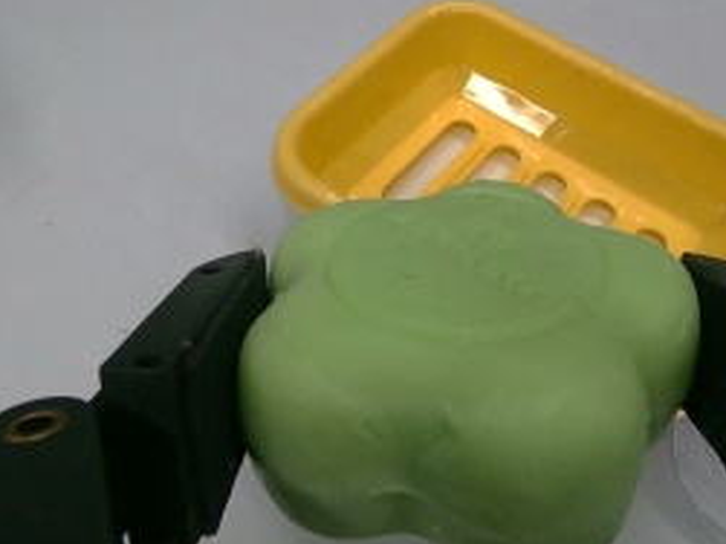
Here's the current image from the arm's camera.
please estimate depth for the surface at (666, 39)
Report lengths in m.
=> 0.234 m
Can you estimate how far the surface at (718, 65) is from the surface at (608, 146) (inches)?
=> 3.1 in
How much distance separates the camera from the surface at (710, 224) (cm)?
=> 17.6 cm
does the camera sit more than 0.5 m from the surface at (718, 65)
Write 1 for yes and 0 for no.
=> 0
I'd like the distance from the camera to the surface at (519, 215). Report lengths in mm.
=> 89 mm
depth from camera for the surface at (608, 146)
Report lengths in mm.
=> 189 mm
